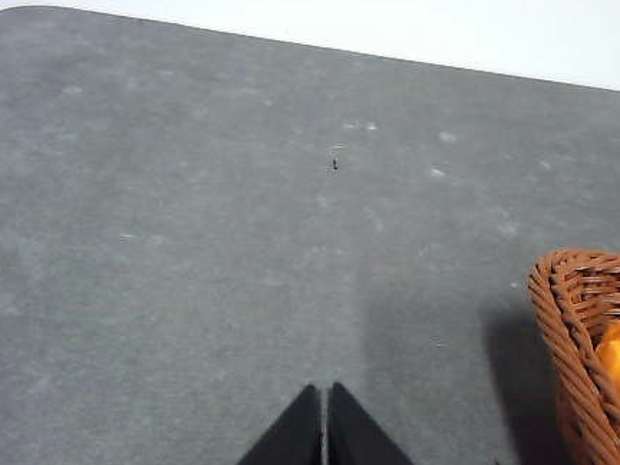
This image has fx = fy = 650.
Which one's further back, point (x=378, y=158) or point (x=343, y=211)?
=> Point (x=378, y=158).
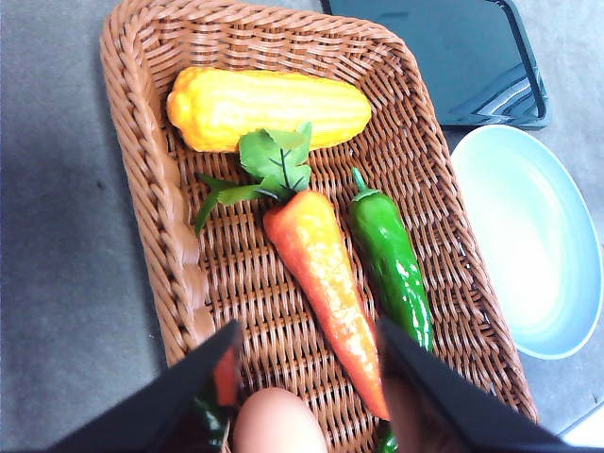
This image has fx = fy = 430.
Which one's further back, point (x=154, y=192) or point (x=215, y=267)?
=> Point (x=215, y=267).
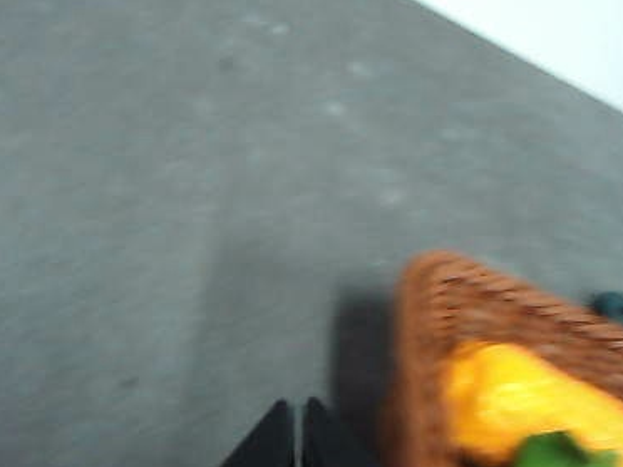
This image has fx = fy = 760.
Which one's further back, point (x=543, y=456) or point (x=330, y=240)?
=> Point (x=330, y=240).
